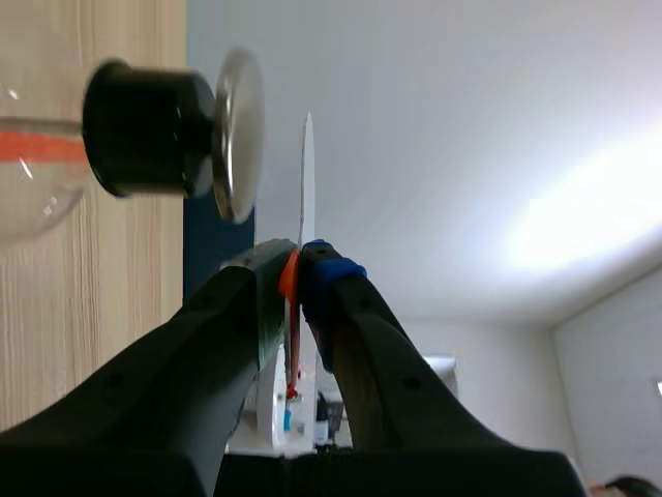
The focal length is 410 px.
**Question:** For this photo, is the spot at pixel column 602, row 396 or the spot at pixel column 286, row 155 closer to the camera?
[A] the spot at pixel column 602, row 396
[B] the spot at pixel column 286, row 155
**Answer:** B

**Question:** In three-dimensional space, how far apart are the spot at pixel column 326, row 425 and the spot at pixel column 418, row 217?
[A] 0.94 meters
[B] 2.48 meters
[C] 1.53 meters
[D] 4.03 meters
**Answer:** C

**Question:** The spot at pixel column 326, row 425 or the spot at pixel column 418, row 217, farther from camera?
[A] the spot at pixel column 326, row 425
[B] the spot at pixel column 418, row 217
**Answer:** A

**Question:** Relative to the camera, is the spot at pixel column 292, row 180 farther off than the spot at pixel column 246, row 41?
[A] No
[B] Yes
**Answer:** B

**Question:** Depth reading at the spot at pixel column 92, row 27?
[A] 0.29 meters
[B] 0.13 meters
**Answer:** A

